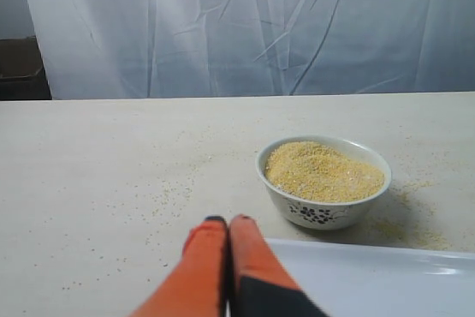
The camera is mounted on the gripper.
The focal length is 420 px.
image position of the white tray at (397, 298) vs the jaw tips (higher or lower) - Lower.
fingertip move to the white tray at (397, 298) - 13.8 cm right, then 17.4 cm down, then 17.5 cm forward.
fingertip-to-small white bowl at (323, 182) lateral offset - 9.9 cm right.
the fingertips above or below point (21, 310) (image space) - Above.
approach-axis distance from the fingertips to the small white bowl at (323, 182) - 28.4 cm.
